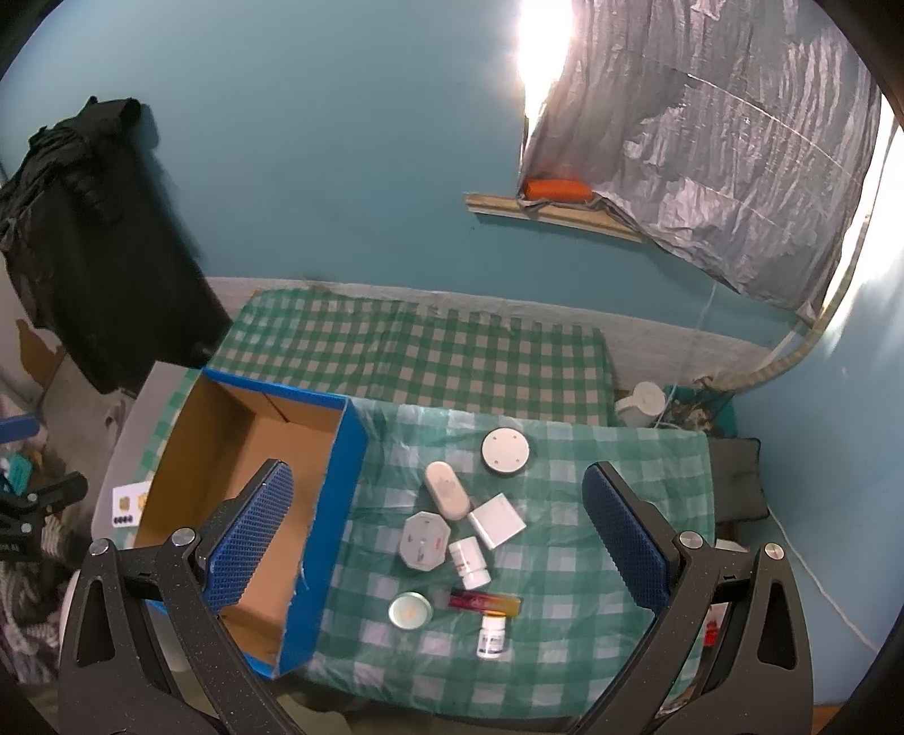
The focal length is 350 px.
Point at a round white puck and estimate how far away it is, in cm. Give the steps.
Pixel: (507, 450)
Edges: (481, 451), (529, 451)
Span in the image = 529 - 481 = 48 px
Real span: about 5.8 cm
Distance = focal length * real span / span in the image = 350 * 5.8 / 48 = 42.3 cm
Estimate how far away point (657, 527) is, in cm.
6.9
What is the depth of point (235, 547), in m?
0.070
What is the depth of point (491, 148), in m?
0.608
